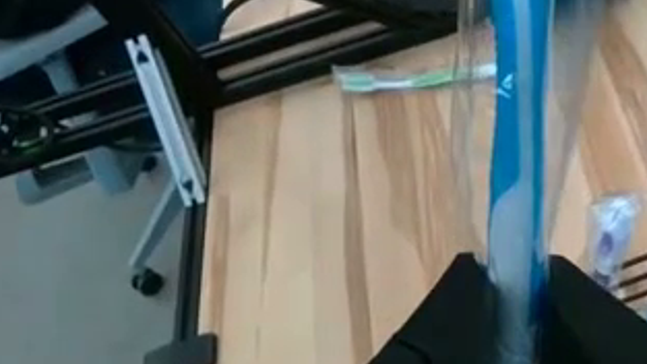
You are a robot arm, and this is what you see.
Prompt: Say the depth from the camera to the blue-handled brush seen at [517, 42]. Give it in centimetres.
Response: 8.2

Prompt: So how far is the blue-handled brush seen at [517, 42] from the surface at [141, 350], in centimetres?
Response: 170.8

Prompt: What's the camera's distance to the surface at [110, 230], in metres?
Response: 1.943

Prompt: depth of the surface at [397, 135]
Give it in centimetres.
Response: 57.6

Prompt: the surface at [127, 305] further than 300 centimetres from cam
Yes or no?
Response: no

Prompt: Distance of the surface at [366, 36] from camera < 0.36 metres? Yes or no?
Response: no

